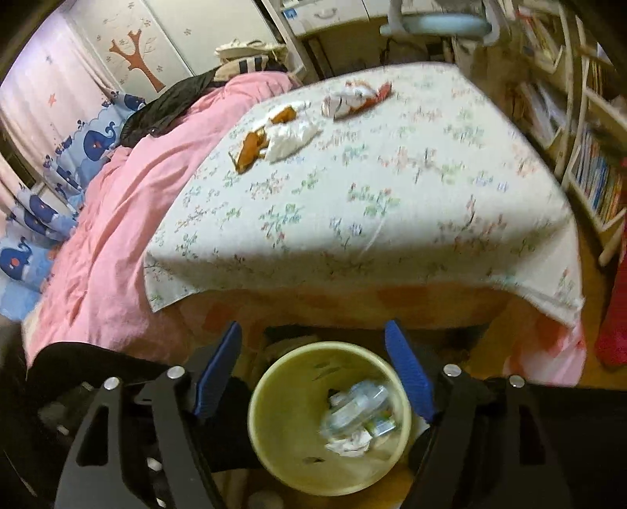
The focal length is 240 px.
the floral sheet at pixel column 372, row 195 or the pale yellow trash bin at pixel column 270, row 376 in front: the floral sheet
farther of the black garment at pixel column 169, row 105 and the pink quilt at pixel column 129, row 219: the black garment
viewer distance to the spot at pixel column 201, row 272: 11 in
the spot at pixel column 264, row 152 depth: 11 in
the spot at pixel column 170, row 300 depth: 12 in
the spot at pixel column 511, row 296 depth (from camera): 8 in
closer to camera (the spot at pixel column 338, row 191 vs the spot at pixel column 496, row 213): the spot at pixel column 496, row 213
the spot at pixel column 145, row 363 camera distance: 10 in
